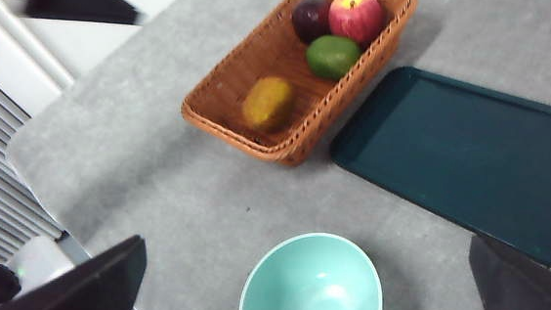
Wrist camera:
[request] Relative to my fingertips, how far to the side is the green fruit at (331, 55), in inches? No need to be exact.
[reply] Right: 1 inch.
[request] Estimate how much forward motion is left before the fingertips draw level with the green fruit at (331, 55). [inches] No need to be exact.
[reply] 17 inches.
